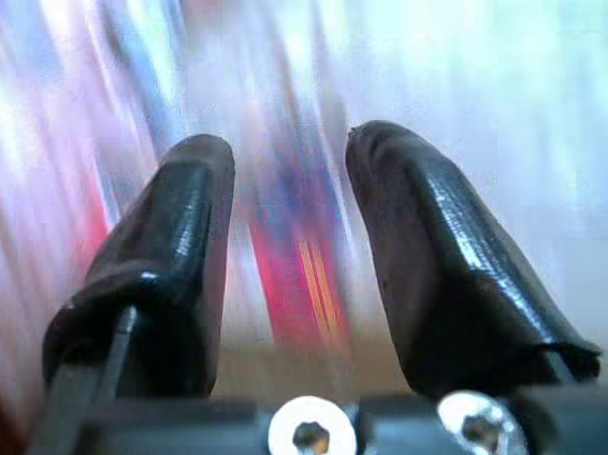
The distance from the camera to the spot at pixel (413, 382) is 73 millimetres.
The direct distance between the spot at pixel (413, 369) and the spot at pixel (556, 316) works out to 23 millimetres.
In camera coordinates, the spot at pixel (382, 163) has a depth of 79 millimetres.
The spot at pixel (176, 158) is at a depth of 73 millimetres.
